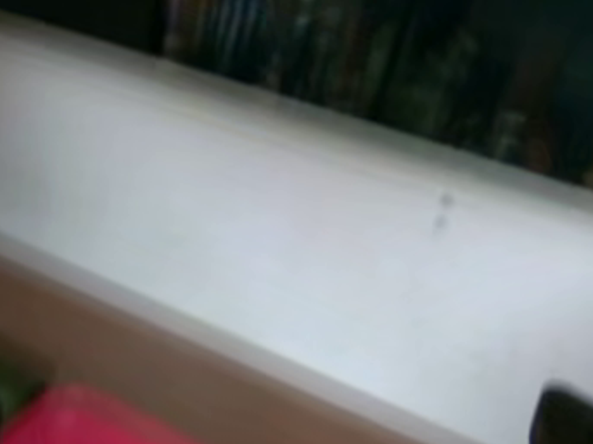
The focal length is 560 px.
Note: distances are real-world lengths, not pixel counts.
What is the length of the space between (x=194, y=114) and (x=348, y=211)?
27.6cm

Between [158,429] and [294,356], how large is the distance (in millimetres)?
253

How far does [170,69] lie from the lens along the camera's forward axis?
84.6 centimetres

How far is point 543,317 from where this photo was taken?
0.765 metres

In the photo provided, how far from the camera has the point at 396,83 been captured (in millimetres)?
770

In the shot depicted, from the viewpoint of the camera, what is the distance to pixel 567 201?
74.4 centimetres

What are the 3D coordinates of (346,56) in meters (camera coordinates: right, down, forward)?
(0.069, -0.231, 0.778)

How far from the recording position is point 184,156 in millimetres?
868

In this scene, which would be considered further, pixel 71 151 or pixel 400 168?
pixel 71 151

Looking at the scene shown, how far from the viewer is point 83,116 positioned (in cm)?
90.5

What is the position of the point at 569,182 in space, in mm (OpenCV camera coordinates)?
(354, -52, 748)

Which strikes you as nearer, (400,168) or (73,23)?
(400,168)

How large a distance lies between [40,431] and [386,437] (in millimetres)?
473

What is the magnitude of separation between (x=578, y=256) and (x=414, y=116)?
27.5cm

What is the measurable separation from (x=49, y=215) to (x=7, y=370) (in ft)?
1.098

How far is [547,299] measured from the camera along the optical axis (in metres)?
0.758

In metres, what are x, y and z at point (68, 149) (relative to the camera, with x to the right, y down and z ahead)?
(-0.390, -0.124, 0.931)

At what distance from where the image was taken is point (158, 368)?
0.831 m

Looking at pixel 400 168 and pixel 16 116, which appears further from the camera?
pixel 16 116

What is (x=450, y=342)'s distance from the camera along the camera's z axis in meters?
0.812

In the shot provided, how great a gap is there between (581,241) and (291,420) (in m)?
0.457
